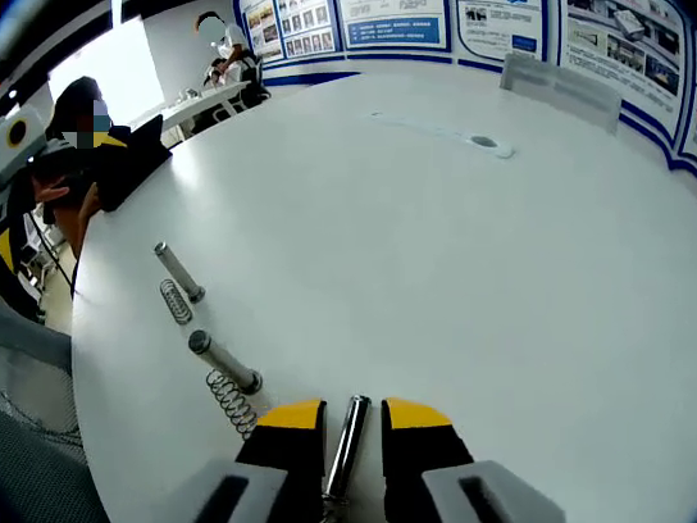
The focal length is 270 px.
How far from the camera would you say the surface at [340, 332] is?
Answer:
Around 16.2 cm.
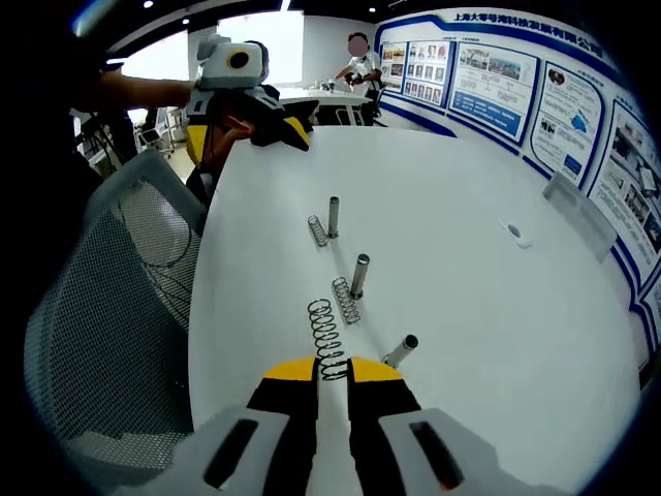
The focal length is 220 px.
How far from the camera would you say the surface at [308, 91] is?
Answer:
Around 231.1 cm.
